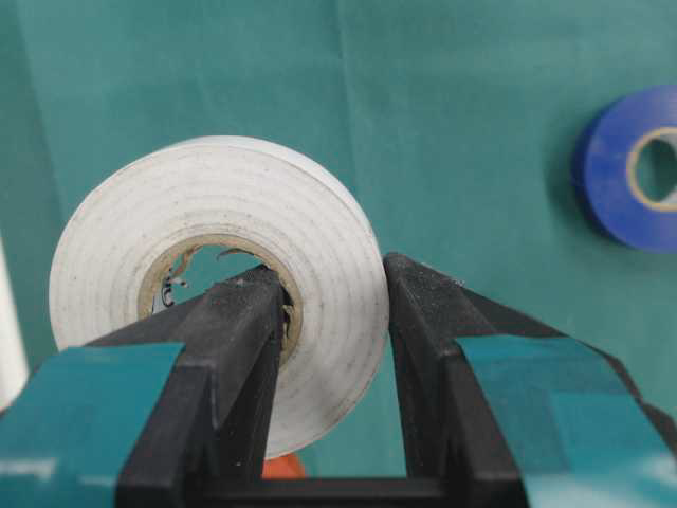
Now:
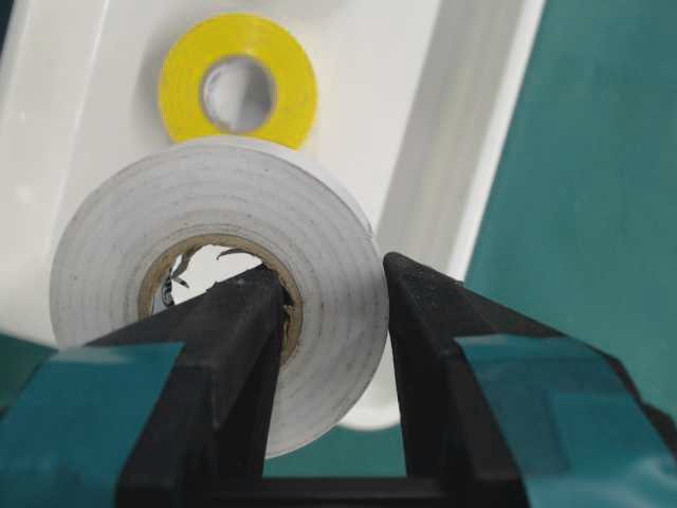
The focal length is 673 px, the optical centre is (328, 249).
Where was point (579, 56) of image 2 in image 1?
[83, 94]
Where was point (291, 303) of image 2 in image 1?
moved
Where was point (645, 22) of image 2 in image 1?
[132, 31]
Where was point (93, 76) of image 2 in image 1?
out of view
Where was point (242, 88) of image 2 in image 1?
out of view
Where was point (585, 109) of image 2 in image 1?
[114, 141]
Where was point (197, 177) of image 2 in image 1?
moved
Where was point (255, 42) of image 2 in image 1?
out of view
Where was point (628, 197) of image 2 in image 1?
hidden
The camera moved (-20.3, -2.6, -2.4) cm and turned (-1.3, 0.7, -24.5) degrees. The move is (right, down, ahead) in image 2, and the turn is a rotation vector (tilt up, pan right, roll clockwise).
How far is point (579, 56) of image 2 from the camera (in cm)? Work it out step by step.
Match in image 1: (83, 94)
Lens distortion: small
With the camera's turn undone = (83, 94) rotated by (1.3, -0.7, 24.5) degrees = (163, -13)
Disparity in x = 163 - 579 = -416 px
Pixels from centre = 163 - 328 = -165 px
Depth = (focal length × move right - pixels from centre × move ahead) / disparity = (673 × (-20.3) - (-165) × (-2.4)) / (-416) = (-13661.9 - 396) / (-416) = -14057.9 / (-416) = 33.8 cm
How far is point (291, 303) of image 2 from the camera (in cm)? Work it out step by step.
Match in image 1: it moved, so can't triangulate
Depth ≈ 14.6 cm
